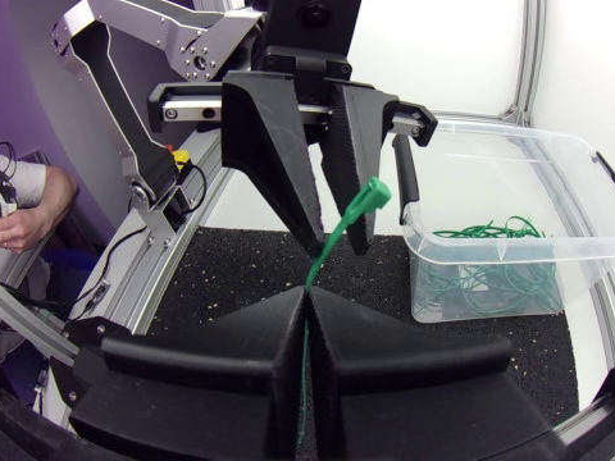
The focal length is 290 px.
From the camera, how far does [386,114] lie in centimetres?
13.4

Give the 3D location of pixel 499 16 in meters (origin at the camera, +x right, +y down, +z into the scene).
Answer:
(0.425, -0.467, 0.404)

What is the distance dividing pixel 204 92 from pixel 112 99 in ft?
0.950

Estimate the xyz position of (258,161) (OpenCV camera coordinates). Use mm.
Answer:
(-23, -32, 133)

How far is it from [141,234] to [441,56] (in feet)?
2.502

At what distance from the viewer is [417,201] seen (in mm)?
209

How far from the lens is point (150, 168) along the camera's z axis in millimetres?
380

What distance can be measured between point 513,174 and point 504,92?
392 millimetres

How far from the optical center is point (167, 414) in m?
0.033

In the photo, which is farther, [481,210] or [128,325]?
[481,210]

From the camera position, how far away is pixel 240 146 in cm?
13.3

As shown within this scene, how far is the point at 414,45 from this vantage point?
524mm

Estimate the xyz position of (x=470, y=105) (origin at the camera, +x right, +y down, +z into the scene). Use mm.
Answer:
(407, -306, 593)

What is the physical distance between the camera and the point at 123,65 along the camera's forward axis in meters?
1.159

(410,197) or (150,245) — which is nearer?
(410,197)

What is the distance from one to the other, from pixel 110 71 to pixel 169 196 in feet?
0.731

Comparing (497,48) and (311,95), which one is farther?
(497,48)

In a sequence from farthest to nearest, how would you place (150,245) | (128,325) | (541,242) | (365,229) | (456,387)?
(150,245) > (128,325) > (541,242) > (365,229) > (456,387)

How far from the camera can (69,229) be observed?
1.332 metres

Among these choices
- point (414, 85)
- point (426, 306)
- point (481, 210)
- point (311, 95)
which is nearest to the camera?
point (311, 95)

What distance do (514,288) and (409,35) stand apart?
55.8 cm

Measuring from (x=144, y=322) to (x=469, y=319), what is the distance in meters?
0.438

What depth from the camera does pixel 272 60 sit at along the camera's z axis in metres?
0.127
